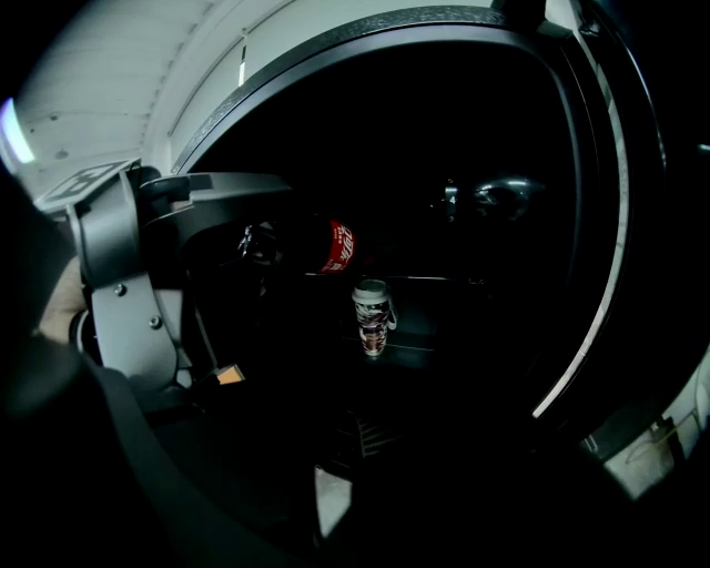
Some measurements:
Quick one: depth of the spot at pixel <379, 316> in centimetres? Leave out the unit.
Answer: 37.0
Looking at this photo, is the spot at pixel <388, 341> or the small lidded cup drink located at <371, 317> farther from where the picture was taken?
Answer: spot at pixel <388, 341>
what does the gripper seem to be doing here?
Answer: reaching in to handle drinks
Checking: how far is the spot at pixel <376, 284> from my camera right now in centimetres? Leave out the unit.
Answer: 37.8
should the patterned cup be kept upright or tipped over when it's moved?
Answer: upright
What is the Euclidean distance between the spot at pixel <383, 283> and the small lidded cup drink located at <371, 317> in centimetres? Leave out the unit.
Answer: 8.3
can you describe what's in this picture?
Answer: it's a very dark, wide-angle view into what looks like a black compartment with a curved opening. a patterned cup with a pale lid stands in the middle, with a dark item with a red and white label near it. part of a grey gripper and a bit of a hand show on the left, and the walls outside look pale.
